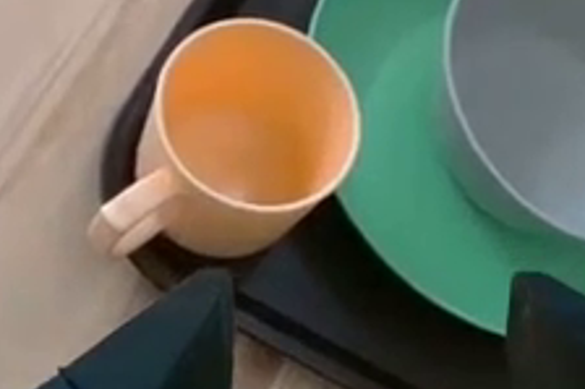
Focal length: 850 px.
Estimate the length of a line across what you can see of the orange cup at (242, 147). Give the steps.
Real size ≈ 10.7 cm
Opposite edges: (195, 251), (295, 33)
Size in the image = √((295 − 195)² + (251 − 33)²) = 240 px
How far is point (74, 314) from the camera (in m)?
0.385
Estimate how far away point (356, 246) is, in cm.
43.7
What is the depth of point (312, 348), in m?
0.400
